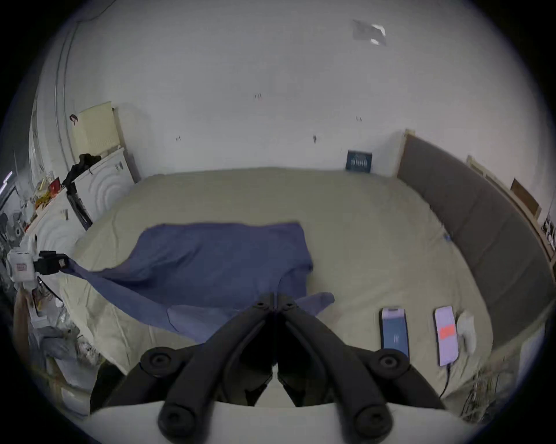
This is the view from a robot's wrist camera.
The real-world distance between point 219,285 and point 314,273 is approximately 24.2cm.
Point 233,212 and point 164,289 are 37.8cm apart.
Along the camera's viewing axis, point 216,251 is 46.1cm out.
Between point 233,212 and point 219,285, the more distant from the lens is point 233,212.
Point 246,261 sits 42.9cm from the camera.
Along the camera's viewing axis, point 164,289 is 35.5cm out.
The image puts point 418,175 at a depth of 64.5cm.
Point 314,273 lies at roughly 40.6cm from the camera.
